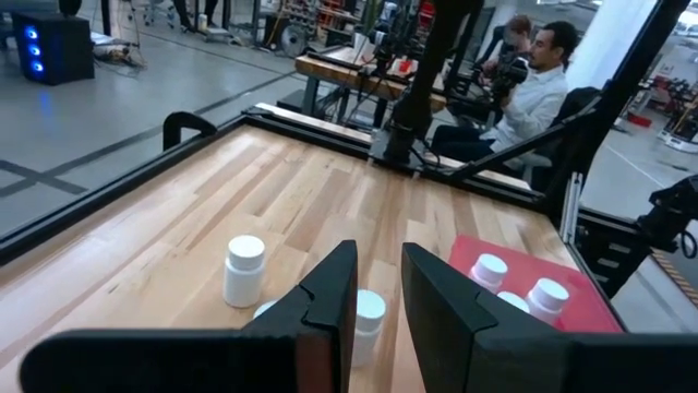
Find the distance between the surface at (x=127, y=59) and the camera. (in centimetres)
Approx. 349.5 centimetres

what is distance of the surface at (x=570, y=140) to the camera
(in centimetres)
Approx. 73.1 centimetres

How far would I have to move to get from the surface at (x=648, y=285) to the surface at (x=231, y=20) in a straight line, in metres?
Approx. 5.756 metres

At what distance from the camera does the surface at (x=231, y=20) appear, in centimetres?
Approx. 523.5 centimetres

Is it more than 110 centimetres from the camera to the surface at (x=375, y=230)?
No

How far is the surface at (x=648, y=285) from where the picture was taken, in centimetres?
Approx. 230.8 centimetres

